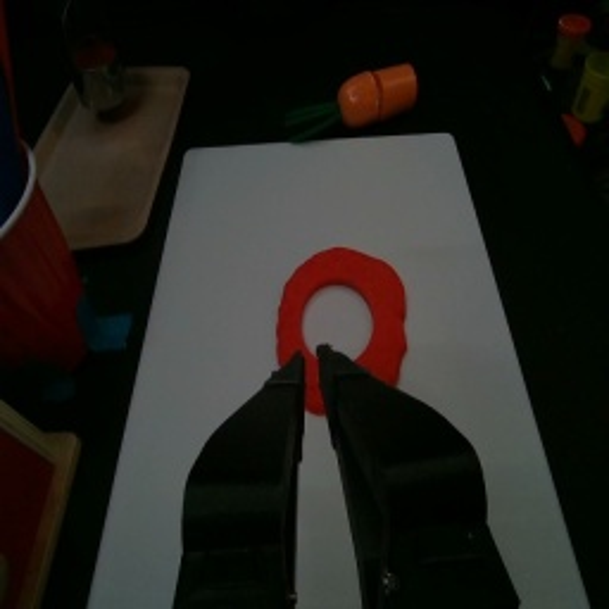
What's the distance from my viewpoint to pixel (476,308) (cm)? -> 27.1 centimetres.
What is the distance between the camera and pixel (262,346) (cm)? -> 27.0 centimetres.
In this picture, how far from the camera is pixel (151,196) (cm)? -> 34.0 centimetres.
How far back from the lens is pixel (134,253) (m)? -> 0.319 metres.
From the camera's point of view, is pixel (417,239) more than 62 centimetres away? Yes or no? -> No.
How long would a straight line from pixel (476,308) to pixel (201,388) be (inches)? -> 8.0 inches.
